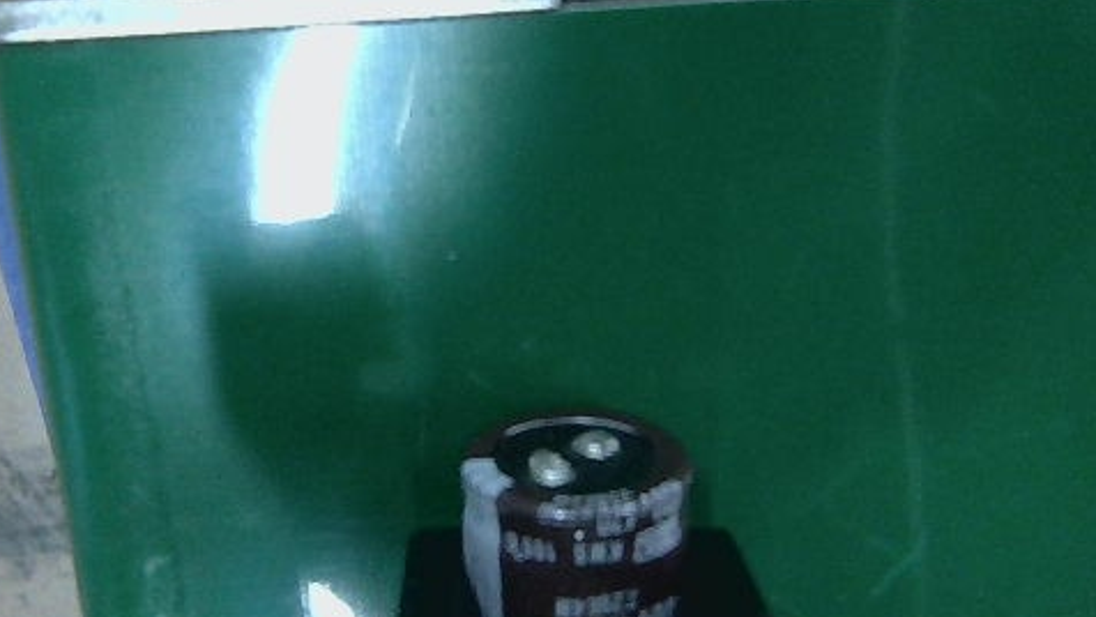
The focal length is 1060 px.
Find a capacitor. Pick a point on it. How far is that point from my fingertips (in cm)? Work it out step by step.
Where the fingertips would meet: pixel (567, 595), depth ≈ 16.0 cm
Capacitor: pixel (588, 572), depth ≈ 13.2 cm
Forward = object depth − fingertip depth = 13.2 − 16.0 = -2.8 cm
Right of the fingertips ≈ 0.0 cm
Down from the fingertips ≈ -1.3 cm
Distance = √(forward² + right² + down²) = √((-2.8)² + 0.0² + (-1.3)²) = 3.1 cm
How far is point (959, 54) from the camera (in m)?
0.144
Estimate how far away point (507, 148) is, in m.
0.147
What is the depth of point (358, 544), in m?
0.161
